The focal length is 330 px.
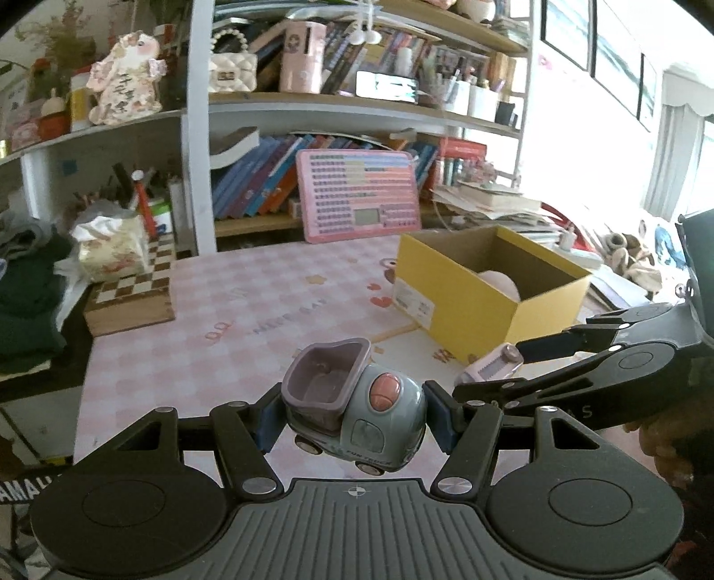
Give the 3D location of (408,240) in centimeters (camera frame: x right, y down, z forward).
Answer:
(7.2, -9.7, 47.3)

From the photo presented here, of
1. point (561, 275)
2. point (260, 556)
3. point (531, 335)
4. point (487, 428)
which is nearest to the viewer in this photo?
point (260, 556)

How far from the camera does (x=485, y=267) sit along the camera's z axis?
0.62 metres

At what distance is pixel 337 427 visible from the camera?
0.11m

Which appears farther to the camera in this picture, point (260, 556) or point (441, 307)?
point (441, 307)

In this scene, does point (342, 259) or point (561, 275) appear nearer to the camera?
point (561, 275)

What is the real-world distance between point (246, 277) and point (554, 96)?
1.73 meters

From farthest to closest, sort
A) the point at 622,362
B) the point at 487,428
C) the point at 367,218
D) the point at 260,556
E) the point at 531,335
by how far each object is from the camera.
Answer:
the point at 367,218 → the point at 531,335 → the point at 622,362 → the point at 487,428 → the point at 260,556

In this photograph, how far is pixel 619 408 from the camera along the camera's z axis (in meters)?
0.10

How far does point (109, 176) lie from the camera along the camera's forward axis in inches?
26.18

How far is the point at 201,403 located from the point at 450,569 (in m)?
0.35

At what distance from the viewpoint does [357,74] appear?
2.134ft

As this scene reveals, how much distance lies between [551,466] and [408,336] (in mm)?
409

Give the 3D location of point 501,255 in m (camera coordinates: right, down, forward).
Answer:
(0.274, -0.100, 0.593)

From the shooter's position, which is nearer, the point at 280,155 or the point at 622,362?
the point at 622,362

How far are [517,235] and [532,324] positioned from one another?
0.24 meters

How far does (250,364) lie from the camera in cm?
39.3

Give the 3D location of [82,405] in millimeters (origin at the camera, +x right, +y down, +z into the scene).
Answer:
(-334, 118, 287)

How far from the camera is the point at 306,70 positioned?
0.55m

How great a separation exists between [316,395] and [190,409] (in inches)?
10.53

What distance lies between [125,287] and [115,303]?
0.04 m

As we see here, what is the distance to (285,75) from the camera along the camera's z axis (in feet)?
1.82

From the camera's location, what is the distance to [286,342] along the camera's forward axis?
436 mm
